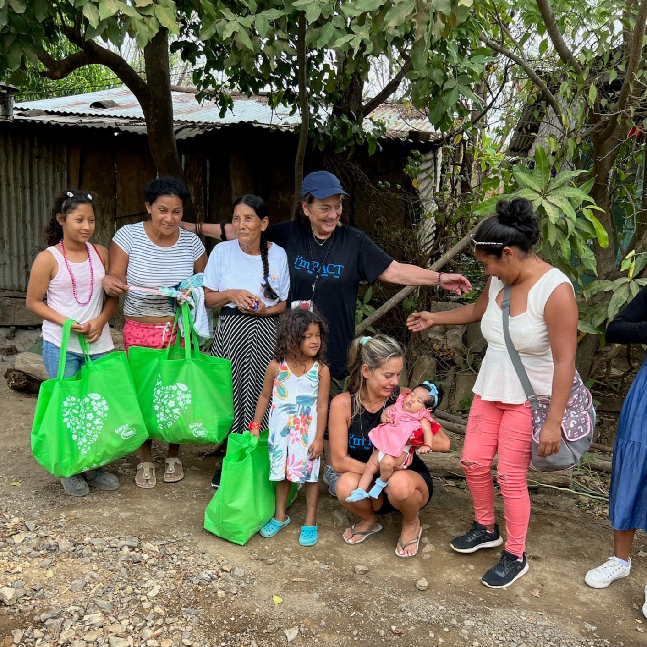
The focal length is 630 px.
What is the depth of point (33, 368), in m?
5.51
